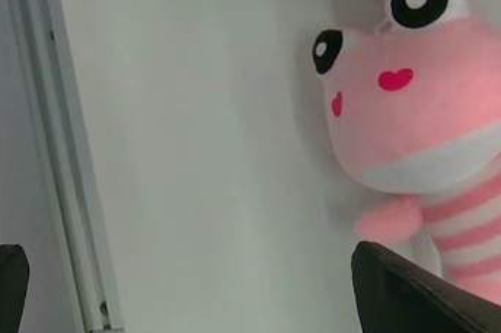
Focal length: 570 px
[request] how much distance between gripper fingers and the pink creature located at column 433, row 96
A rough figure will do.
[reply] approx 0.18 m
